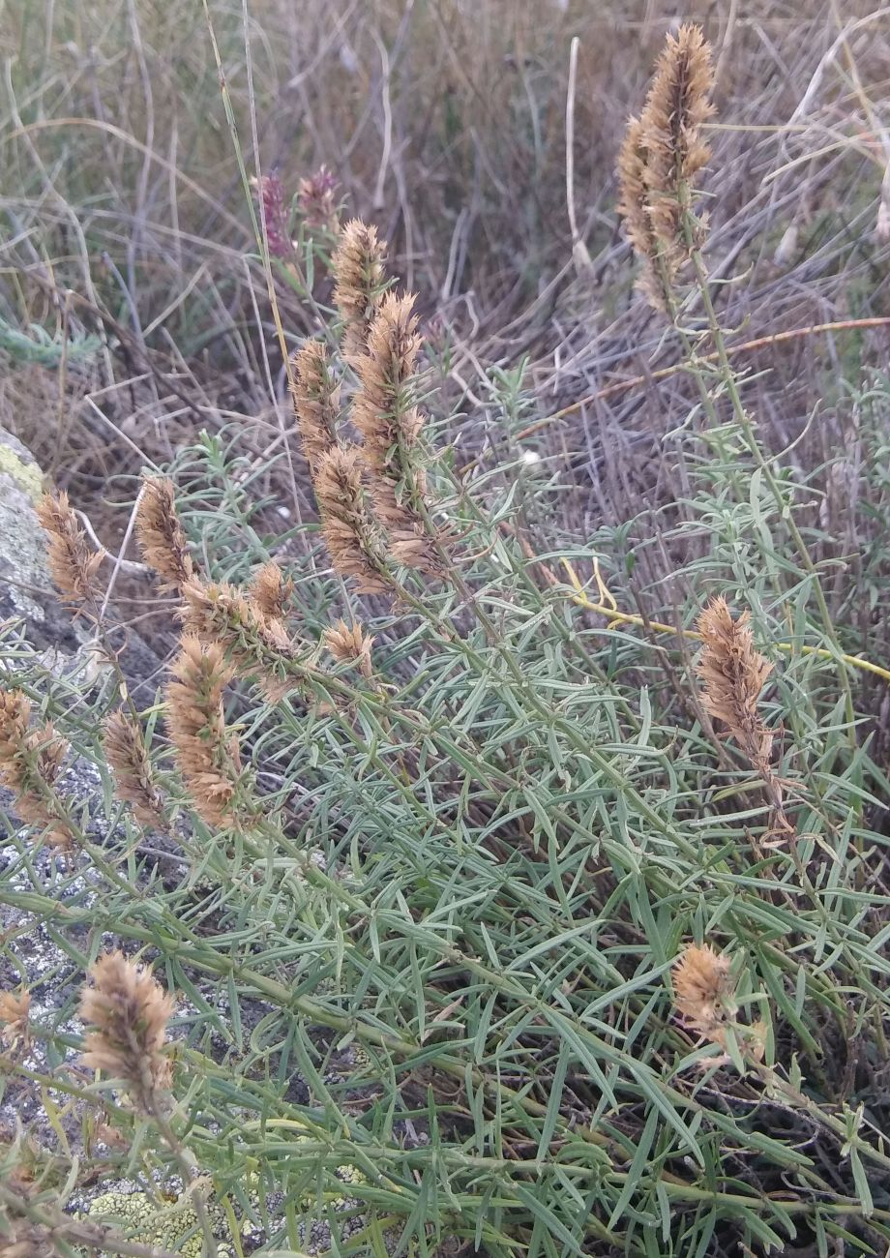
[request] From this vantage point, how far off is the fuzzy seed head at (204, 731)? Reply in plain English.
[reply] Somewhere near 0.369 meters.
[request] Work out how far pixel (6, 748) is from the camera's viewpoint. Reply in plain English.
[reply] That's 0.383 meters.
[request] How much distance separates the camera from pixel (138, 1066)? Reply in plain English.
[reply] 0.332 meters, roughly.
[request] Pixel (874, 1078) — depth? Reply in plain English.
[reply] About 0.474 meters from the camera.
[request] the depth at pixel (640, 160)? Reply in plain English.
[reply] Close to 0.488 meters.
[request] If you measured straight from pixel (138, 1066) to the fuzzy seed head at (204, 731) with a ruler, what would you get? Reply in plain English.
[reply] I'd say 0.072 meters.
[request] Calculate the distance from pixel (874, 1078) to pixel (640, 160). Reply in plain English.
[reply] The distance is about 0.259 meters.
